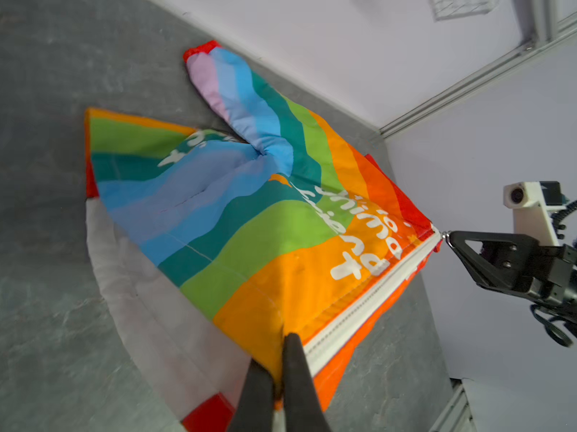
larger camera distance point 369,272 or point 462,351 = point 462,351
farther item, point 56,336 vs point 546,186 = point 546,186
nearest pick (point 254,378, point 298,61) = point 254,378
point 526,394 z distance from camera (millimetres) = 606
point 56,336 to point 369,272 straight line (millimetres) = 252
